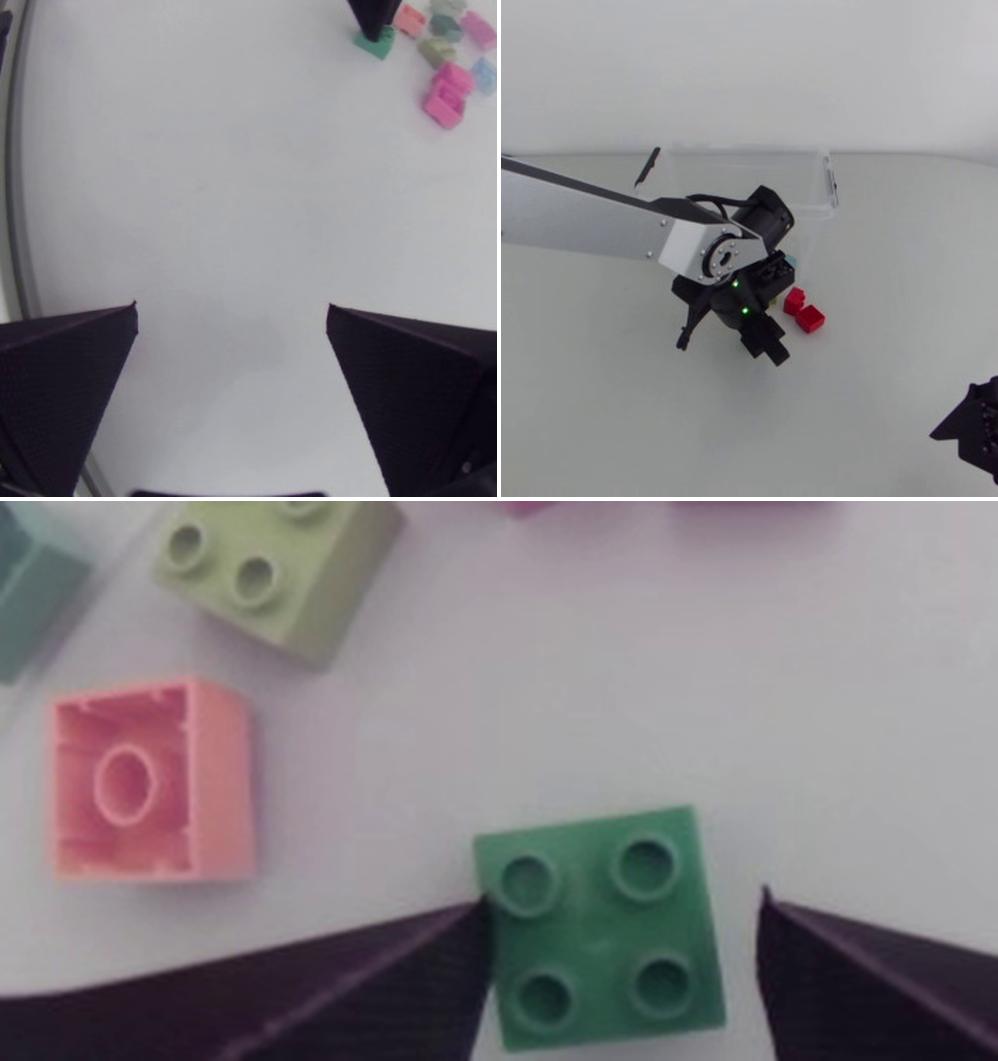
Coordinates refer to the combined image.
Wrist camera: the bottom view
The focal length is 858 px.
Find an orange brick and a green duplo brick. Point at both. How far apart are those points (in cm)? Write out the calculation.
Orange brick: pixel (149, 787), depth ≈ 12.7 cm
Green duplo brick: pixel (606, 931), depth ≈ 11.3 cm
Gap in the image plane ≈ 7.9 cm
Depth gap = 12.7 - 11.3 = 1.4 cm
Distance = √(gap in the image plane² + depth gap²) = √(7.9² + 1.4²) = 8.0 cm
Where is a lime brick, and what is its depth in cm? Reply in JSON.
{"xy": [284, 540], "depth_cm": 12.8}
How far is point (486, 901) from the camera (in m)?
0.111
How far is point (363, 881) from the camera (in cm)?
13.6
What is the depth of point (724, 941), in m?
0.130
